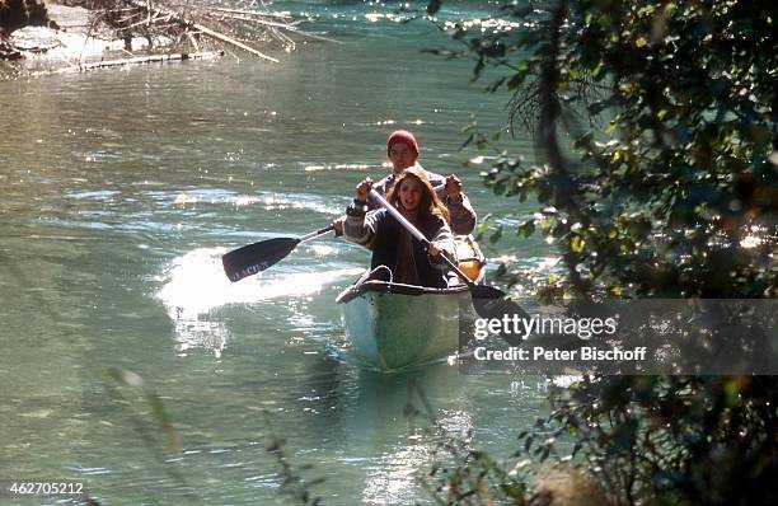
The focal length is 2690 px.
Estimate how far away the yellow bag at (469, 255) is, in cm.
1871.9
